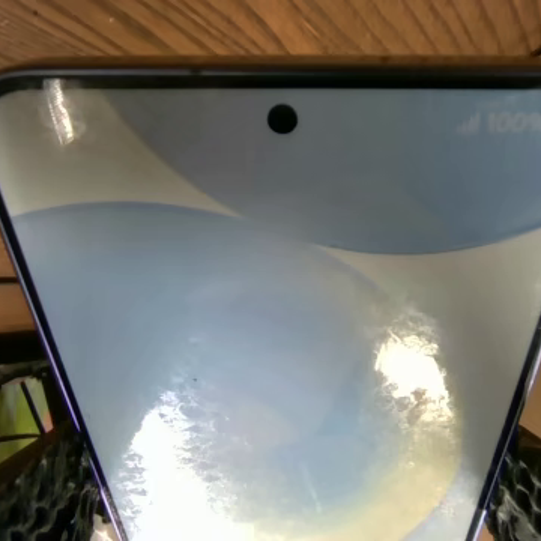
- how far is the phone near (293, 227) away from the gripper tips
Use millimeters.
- ~49 mm
